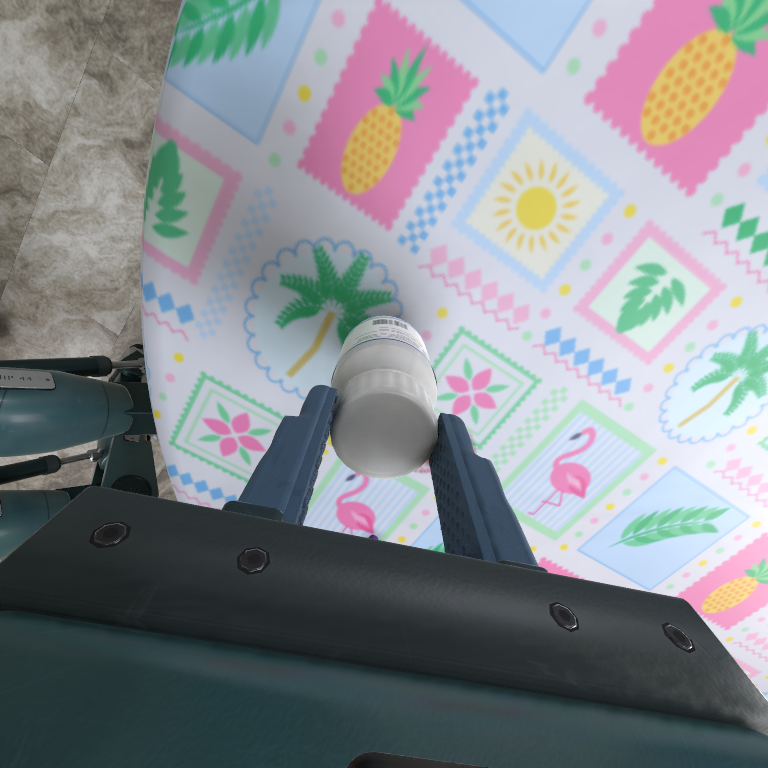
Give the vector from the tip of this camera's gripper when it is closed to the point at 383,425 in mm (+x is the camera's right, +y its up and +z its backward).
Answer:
(0, -1, 14)

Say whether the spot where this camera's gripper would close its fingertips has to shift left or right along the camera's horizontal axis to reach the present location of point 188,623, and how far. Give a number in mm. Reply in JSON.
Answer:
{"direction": "left", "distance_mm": 24}

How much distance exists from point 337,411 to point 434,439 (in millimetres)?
39

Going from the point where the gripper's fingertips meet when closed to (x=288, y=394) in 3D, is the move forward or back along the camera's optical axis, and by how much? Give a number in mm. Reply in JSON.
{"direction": "forward", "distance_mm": 127}

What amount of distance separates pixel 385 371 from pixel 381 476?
4.3cm

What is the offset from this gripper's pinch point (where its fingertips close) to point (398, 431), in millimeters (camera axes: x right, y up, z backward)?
(6, -3, 13)

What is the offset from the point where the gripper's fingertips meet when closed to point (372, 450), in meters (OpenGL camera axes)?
(-0.005, -0.011, 0.010)

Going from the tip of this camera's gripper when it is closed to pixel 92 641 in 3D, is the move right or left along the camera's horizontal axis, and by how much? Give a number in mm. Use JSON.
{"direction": "left", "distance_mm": 33}

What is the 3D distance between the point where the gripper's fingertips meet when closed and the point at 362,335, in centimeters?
5.2

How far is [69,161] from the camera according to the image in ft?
2.885

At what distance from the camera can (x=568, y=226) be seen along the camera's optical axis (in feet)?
0.757

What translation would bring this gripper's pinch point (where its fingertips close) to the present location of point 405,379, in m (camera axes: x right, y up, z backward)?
(0.008, 0.017, 0.010)

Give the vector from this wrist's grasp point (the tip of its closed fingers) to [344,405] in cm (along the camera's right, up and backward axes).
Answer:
(-1.5, 0.7, 1.7)

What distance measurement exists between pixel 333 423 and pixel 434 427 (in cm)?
3.9

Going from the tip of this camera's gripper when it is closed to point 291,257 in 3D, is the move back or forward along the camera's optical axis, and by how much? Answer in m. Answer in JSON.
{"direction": "forward", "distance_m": 0.088}

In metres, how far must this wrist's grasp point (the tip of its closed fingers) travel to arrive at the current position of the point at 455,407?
0.142

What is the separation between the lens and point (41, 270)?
38.60 inches

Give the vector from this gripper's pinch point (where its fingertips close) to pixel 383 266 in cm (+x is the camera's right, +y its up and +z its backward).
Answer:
(0.0, 9.5, -8.9)

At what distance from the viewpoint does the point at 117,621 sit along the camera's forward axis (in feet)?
0.143

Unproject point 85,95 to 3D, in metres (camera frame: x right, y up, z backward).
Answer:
(-0.689, 0.665, -0.827)
